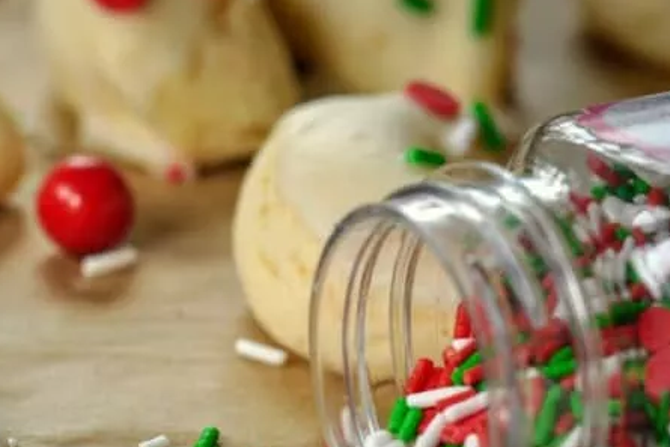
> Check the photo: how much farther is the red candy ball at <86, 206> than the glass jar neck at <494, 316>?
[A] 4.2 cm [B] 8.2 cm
B
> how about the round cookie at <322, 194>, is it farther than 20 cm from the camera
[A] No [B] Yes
B
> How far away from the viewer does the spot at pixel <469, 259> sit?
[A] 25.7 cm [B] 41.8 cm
A
